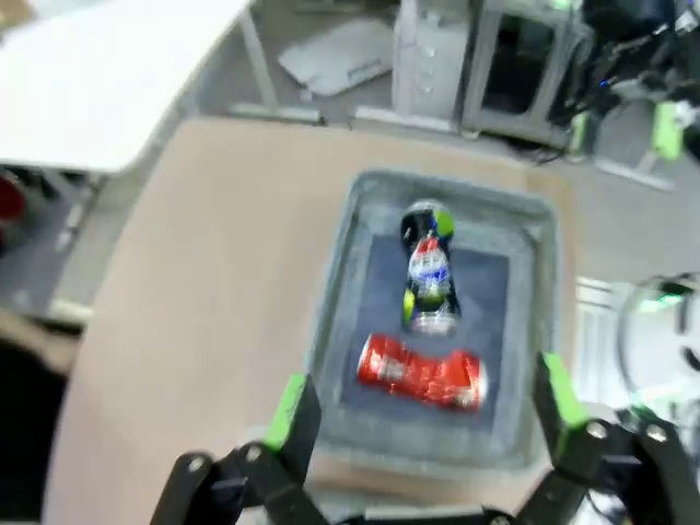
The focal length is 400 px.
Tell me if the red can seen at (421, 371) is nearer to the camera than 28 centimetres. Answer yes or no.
no
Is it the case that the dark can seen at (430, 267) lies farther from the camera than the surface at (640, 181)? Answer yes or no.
no
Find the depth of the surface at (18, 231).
150.8 centimetres
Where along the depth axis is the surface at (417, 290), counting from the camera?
38.7 centimetres
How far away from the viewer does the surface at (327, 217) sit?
48.1 centimetres
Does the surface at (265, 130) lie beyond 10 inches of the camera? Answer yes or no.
yes
